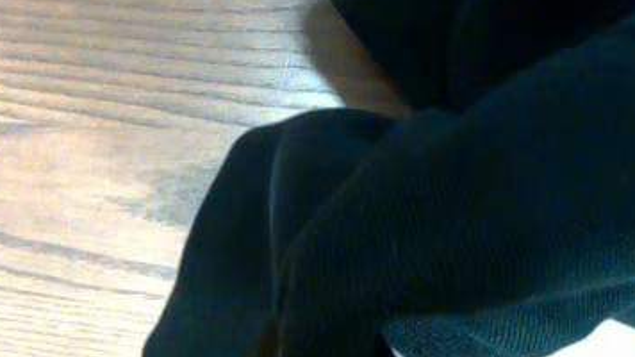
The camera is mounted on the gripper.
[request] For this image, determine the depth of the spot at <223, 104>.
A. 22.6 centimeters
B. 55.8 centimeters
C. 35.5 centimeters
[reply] A
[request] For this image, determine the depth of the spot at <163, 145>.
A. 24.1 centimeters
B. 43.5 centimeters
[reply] A
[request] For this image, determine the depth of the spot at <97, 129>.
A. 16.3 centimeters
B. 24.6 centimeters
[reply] B
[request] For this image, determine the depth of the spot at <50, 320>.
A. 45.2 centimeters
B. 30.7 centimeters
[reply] B
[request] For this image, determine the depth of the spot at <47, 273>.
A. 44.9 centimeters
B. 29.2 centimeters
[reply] B
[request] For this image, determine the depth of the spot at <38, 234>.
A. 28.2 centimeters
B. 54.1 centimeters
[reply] A
